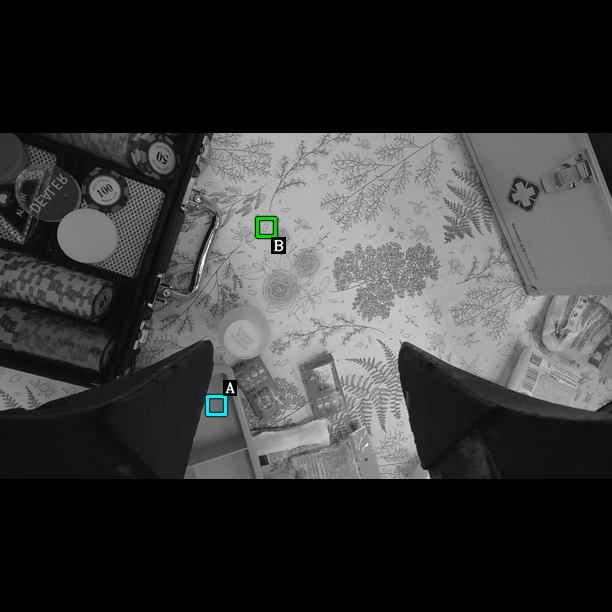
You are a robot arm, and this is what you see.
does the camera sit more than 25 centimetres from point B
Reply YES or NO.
YES
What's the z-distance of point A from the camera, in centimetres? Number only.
33.0
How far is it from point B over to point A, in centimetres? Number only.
19.8
